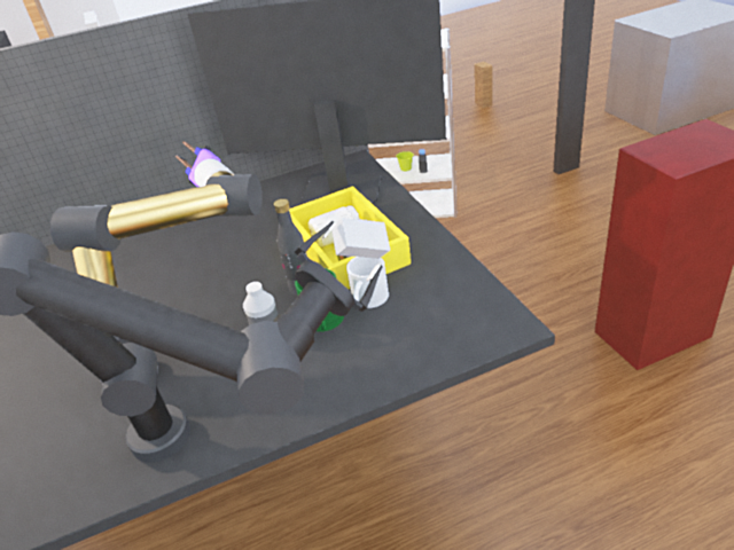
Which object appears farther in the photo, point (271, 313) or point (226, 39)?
point (226, 39)

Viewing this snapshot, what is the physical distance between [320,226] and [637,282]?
1.186 meters

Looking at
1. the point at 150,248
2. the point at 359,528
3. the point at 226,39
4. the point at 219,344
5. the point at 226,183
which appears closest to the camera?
the point at 219,344

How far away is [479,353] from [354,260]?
34.9 centimetres

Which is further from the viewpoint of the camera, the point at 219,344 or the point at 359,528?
the point at 359,528

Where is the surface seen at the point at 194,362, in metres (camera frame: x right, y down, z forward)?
(-0.228, 0.116, 0.816)

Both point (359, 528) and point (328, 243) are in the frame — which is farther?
point (359, 528)

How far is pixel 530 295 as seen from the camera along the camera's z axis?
266.9 cm

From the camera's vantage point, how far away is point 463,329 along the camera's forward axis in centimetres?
127.6

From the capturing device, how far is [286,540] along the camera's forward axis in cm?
191.3

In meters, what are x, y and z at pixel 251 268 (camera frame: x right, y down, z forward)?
(-0.289, -0.016, 1.544)

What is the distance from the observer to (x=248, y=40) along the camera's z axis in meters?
1.546

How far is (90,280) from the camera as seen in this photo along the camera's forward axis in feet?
2.817

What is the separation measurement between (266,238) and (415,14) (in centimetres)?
67.2

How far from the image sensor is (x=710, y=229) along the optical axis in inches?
77.59

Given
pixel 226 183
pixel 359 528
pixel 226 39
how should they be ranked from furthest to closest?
1. pixel 359 528
2. pixel 226 39
3. pixel 226 183

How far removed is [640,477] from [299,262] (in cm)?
132.1

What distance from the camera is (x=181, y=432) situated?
1.113 m

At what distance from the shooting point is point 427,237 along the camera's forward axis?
1.554 meters

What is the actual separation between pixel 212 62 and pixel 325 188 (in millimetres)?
455

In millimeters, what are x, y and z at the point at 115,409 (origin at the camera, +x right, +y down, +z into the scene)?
(-417, 223, 1021)

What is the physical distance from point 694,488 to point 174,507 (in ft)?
5.421

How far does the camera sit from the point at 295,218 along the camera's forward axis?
160.7 cm
